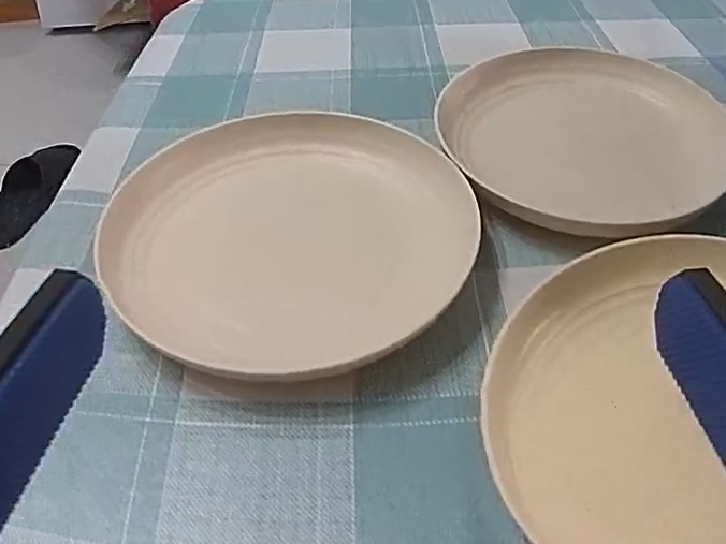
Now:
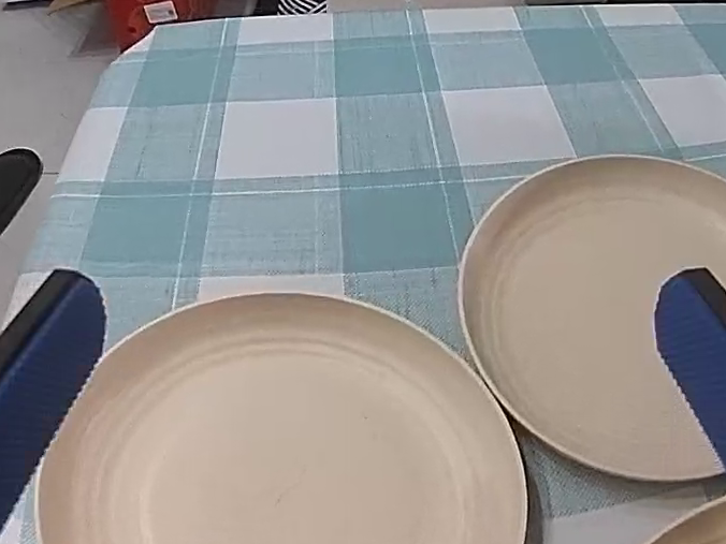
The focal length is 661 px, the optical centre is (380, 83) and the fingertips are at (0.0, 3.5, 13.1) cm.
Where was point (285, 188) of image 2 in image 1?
[308, 76]
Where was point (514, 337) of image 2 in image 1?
[478, 157]
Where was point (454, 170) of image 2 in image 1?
[440, 67]
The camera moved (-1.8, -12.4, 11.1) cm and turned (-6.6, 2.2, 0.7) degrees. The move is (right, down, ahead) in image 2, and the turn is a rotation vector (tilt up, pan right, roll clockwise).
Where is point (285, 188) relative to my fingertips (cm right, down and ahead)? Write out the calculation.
In image 1: (308, 76)
Lens distortion: small
Without the rotation = (308, 76) rotated by (6.6, -2.2, -0.7) degrees = (281, 0)
Shift in y = 0 - 188 = -188 px
Pixels from centre = 0 - 83 = -83 px
Depth = (focal length * move down - pixels from centre * move ahead) / shift = (661 * (-12.4) - (-83) * 11.1) / (-188) = (-8196.4 - (-921.3)) / (-188) = -7275.1 / (-188) = 38.7 cm
Right of the camera = (x - centre x) * depth / focal length = (285 - 380) * 38.7 / 661 = -5.6 cm
Down from the camera = (y - centre y) * depth / focal length = (188 - 83) * 38.7 / 661 = 6.1 cm
Offset = (right, down, depth) - fingertips = (-5.6, 6.1, 38.7) - (0.0, 3.5, 13.1) = (-5.6, 2.6, 25.6) cm
Between the fingers? no
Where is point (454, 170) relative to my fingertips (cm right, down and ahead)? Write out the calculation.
In image 1: (440, 67)
Lens distortion: small
Without the rotation = (440, 67) rotated by (6.6, -2.2, -0.7) degrees = (414, -10)
Shift in y = -10 - 170 = -180 px
Pixels from centre = -10 - 83 = -93 px
Depth = (focal length * move down - pixels from centre * move ahead) / shift = (661 * (-12.4) - (-93) * 11.1) / (-180) = (-8196.4 - (-1032.3)) / (-180) = -7164.1 / (-180) = 39.8 cm
Right of the camera = (x - centre x) * depth / focal length = (454 - 380) * 39.8 / 661 = 4.5 cm
Down from the camera = (y - centre y) * depth / focal length = (170 - 83) * 39.8 / 661 = 5.2 cm
Offset = (right, down, depth) - fingertips = (4.5, 5.2, 39.8) - (0.0, 3.5, 13.1) = (4.5, 1.7, 26.7) cm
Between the fingers? no
